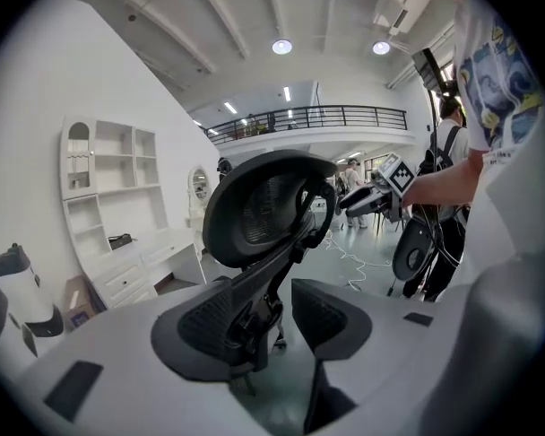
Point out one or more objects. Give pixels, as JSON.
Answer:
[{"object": "backrest", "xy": [268, 205]}]

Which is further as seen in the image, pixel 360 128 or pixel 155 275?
pixel 360 128

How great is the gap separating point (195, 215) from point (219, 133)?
423.7 centimetres

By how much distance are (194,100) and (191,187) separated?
16.314ft

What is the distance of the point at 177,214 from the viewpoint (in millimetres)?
1719

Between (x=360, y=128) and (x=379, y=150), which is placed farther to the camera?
(x=379, y=150)

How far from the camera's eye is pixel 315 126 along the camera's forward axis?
4029 millimetres

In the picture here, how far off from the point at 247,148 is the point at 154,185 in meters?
3.81

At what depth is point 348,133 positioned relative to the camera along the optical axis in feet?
12.13

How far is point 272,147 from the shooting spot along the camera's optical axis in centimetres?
423.1

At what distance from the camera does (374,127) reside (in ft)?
11.16

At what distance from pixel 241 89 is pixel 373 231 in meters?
6.26

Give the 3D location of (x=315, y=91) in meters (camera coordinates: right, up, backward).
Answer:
(1.789, 4.986, -4.060)

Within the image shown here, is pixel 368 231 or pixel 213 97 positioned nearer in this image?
pixel 368 231

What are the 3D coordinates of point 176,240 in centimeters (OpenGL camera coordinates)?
(-87.6, -21.5, -106.4)

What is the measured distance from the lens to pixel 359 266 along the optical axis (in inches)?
59.81

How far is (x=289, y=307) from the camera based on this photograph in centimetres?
111.6

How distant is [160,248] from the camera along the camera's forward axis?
905mm
